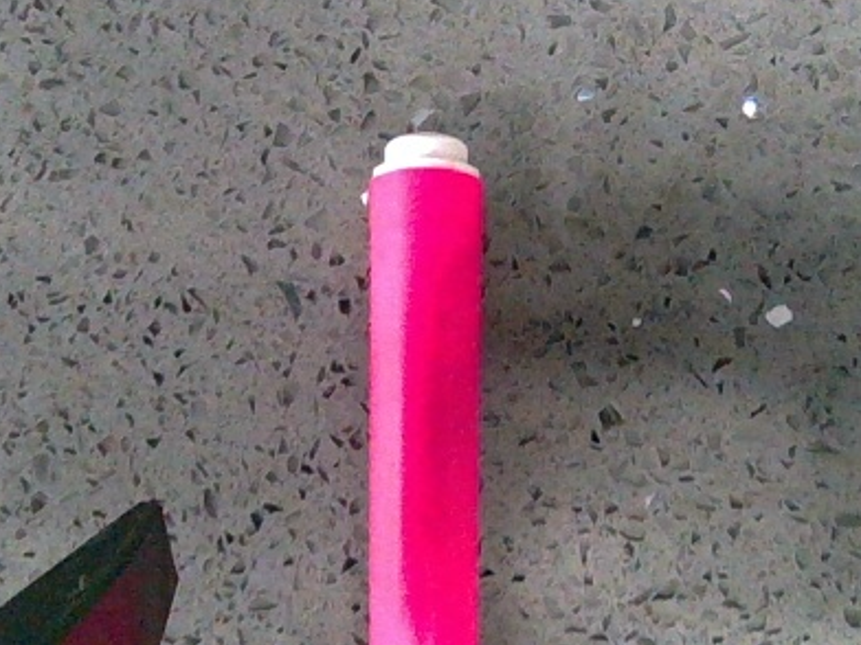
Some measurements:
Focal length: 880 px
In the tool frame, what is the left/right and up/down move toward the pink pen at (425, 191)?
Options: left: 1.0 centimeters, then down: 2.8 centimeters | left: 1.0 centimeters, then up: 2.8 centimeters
left: 1.0 centimeters, then up: 2.8 centimeters
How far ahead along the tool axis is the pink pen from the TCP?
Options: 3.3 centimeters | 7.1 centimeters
3.3 centimeters
